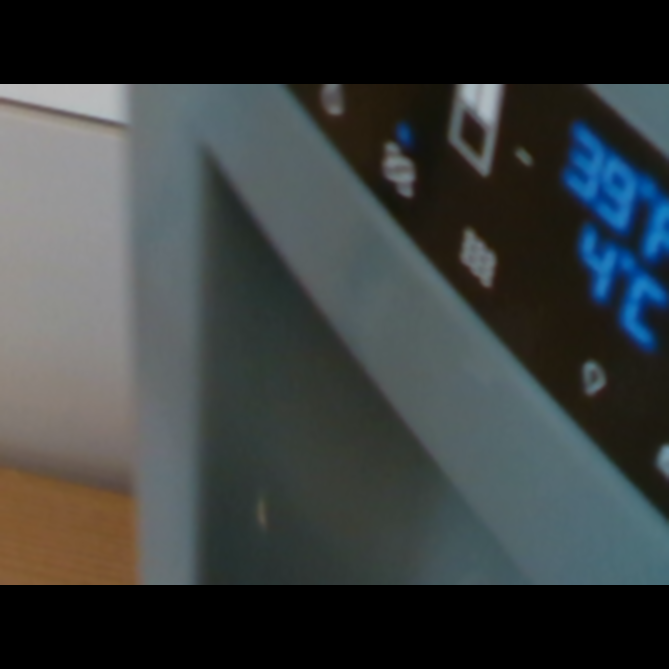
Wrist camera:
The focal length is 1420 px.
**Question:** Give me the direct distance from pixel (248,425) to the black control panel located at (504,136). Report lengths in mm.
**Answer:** 124

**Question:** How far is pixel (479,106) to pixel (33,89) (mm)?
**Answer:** 382

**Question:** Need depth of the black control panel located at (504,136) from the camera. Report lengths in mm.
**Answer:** 120

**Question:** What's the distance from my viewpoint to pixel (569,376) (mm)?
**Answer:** 122

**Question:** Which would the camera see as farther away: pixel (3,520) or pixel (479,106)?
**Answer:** pixel (3,520)

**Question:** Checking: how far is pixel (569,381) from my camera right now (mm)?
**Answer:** 123

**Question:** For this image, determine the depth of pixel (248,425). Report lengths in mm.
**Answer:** 236

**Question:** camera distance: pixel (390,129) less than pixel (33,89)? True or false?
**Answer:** True

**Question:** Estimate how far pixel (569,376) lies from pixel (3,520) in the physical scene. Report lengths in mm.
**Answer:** 505

